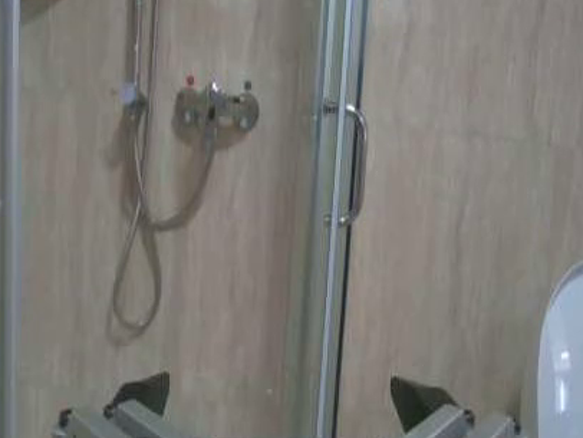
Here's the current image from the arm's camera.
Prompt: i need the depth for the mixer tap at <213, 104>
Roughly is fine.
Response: I'd estimate 1.10 meters.

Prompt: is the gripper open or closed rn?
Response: open

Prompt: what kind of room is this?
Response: a bathroom

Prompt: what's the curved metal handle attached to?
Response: It's attached to the glass shower door.

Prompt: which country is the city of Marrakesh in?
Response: Marrakesh is in Morocco.

